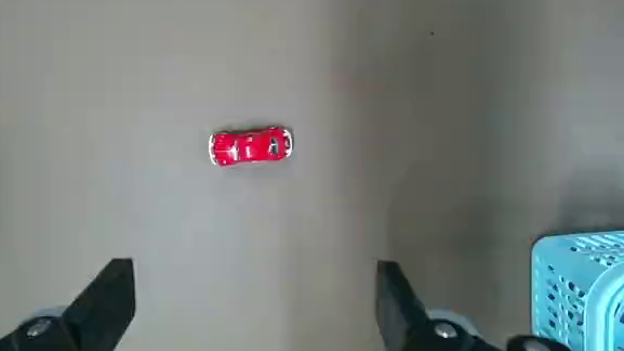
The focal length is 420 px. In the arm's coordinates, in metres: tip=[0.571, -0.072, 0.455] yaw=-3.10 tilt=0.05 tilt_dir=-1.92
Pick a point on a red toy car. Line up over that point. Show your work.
Red toy car: at (269, 144)
Where the gripper would land: (273, 143)
Error right in the image ≈ -0.005 m
Error up in the image ≈ -0.002 m
Image right, in the arm's axes = (cos(yaw), sin(yaw)) = (cos(-3.10), sin(-3.10)) = (-0.999, -0.042)
Image up, in the arm's axes = (-sin(yaw), cos(yaw)) = (0.042, -0.999)
Move = error right × image right + error up × image up = -0.005 × (-0.999, -0.042) + (-0.002) × (0.042, -0.999) = (0.005, 0.002) m
Target = tip + move = (0.571, -0.072) + (0.005, 0.002) = (0.576, -0.070) m
Length of the move = √(0.005² + 0.002²) = 0.005 m
Already lined up (within 0.02 m)? 0.005 < 0.02, so yes
